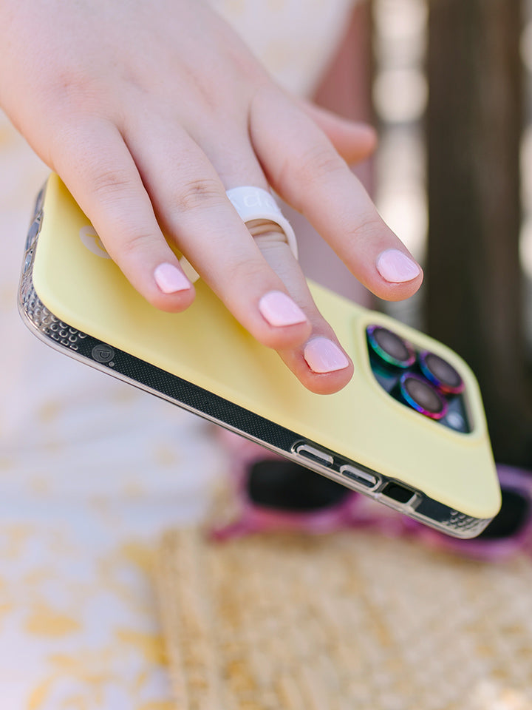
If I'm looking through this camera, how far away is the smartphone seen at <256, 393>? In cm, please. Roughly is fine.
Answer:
25
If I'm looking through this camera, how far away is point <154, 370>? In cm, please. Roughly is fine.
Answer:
24
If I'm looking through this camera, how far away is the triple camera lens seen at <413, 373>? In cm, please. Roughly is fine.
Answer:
30
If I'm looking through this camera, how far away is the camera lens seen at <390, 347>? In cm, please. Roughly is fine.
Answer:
31
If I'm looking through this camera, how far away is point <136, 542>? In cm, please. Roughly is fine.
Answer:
38
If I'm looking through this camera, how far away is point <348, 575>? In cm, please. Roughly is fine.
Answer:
36
